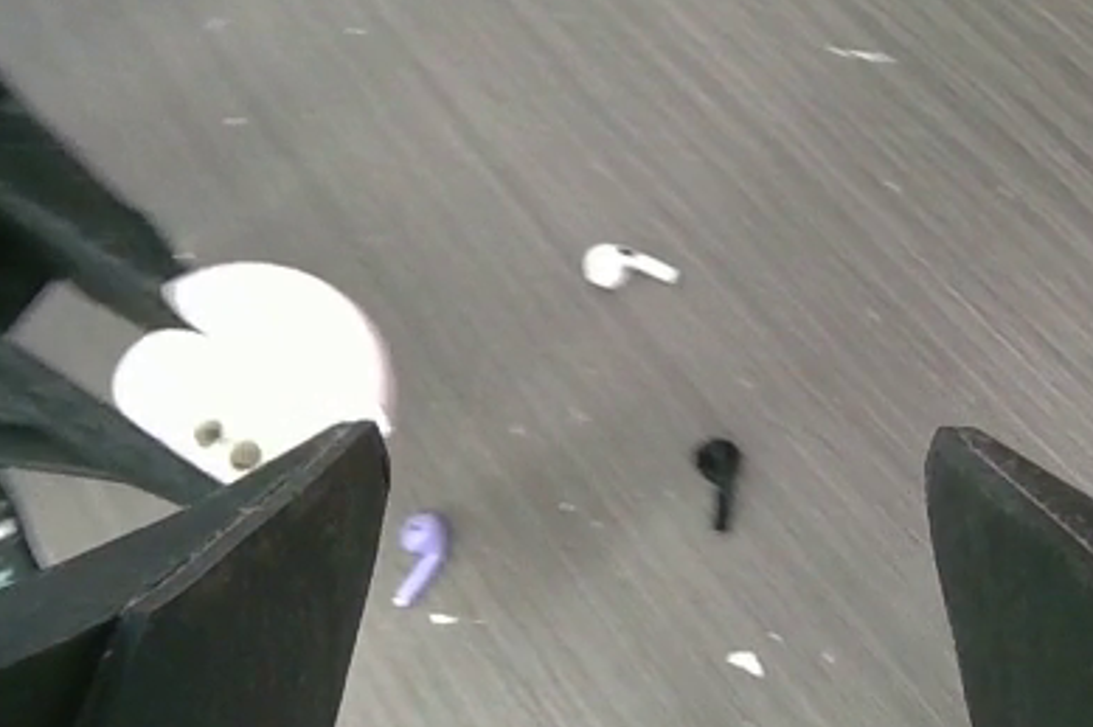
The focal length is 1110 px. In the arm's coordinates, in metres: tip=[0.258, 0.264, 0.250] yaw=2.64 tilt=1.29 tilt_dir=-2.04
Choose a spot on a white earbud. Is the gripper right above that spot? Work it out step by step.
White earbud: pixel (611, 262)
Spot straight below the gripper: (743, 659)
Offset right in the image ≈ -0.044 m
Offset up in the image ≈ 0.146 m
Image right, in the arm's axes = (cos(yaw), sin(yaw)) = (cos(2.64), sin(2.64)) = (-0.877, 0.481)
Image up, in the arm's axes = (-sin(yaw), cos(yaw)) = (-0.481, -0.877)
Move = offset right × image right + offset up × image up = -0.044 × (-0.877, 0.481) + 0.146 × (-0.481, -0.877) = (-0.032, -0.149) m
Goal = tip + move = (0.258, 0.264) + (-0.032, -0.149) = (0.226, 0.115) m
Length of the move = √((-0.032)² + (-0.149)²) = 0.152 m
Lined up (within 0.02 m)? 0.152 ≥ 0.02, so no
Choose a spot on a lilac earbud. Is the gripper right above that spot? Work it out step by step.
Lilac earbud: pixel (422, 534)
Spot straight below the gripper: (743, 659)
Offset right in the image ≈ -0.111 m
Offset up in the image ≈ 0.044 m
Image right, in the arm's axes = (cos(yaw), sin(yaw)) = (cos(2.64), sin(2.64)) = (-0.877, 0.481)
Image up, in the arm's axes = (-sin(yaw), cos(yaw)) = (-0.481, -0.877)
Move = offset right × image right + offset up × image up = -0.111 × (-0.877, 0.481) + 0.044 × (-0.481, -0.877) = (0.076, -0.092) m
Goal = tip + move = (0.258, 0.264) + (0.076, -0.092) = (0.334, 0.172) m
Length of the move = √(0.076² + (-0.092)²) = 0.119 m
Lined up (within 0.02 m)? 0.119 ≥ 0.02, so no
